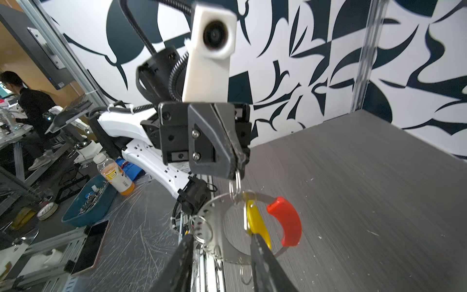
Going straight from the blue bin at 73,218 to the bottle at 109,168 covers 20cm.
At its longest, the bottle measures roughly 20cm.
